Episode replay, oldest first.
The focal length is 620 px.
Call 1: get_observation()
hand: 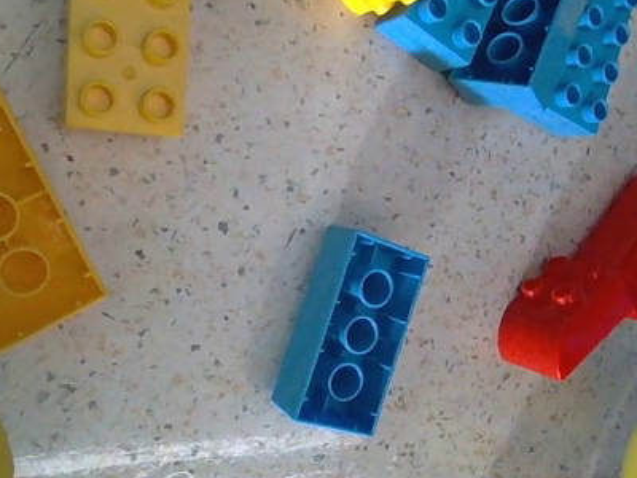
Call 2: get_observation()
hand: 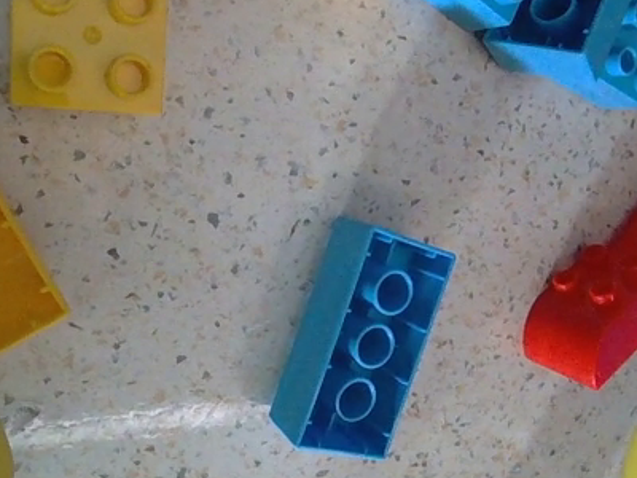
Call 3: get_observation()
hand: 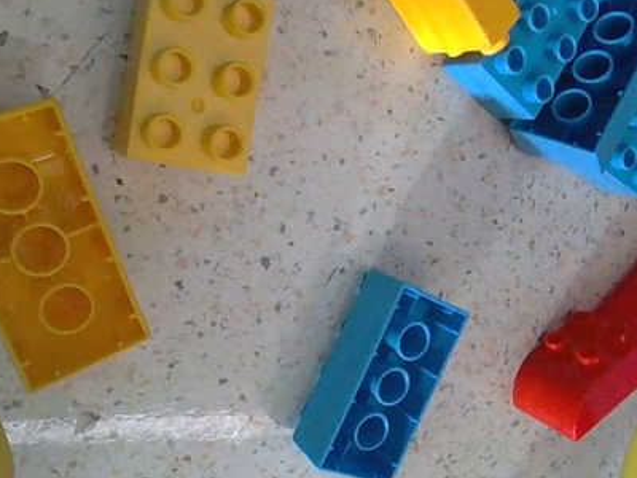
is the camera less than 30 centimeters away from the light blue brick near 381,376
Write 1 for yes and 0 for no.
1
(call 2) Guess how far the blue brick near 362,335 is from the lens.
~17.2 centimeters
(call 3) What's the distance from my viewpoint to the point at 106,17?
~15.8 centimeters
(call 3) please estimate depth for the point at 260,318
~19.8 centimeters
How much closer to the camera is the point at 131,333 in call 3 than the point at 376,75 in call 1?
6.5 centimeters
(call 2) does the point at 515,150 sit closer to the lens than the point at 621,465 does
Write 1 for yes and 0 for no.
1
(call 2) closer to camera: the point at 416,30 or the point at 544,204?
the point at 416,30
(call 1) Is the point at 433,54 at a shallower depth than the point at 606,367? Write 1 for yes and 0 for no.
1
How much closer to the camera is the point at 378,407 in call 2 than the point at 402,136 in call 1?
4.6 centimeters
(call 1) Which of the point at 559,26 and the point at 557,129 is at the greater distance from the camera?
the point at 557,129
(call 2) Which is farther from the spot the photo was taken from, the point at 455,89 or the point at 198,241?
the point at 455,89
